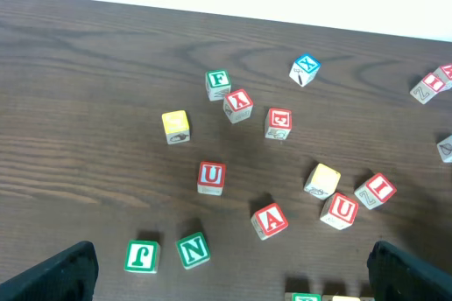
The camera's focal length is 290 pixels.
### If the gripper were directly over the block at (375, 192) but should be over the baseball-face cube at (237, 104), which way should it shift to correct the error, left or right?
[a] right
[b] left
b

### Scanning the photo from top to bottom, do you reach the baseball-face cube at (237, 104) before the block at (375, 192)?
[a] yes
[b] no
a

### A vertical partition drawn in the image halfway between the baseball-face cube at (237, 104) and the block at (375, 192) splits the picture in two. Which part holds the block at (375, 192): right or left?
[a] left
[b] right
b

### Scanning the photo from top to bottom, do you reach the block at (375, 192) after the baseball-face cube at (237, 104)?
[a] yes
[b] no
a

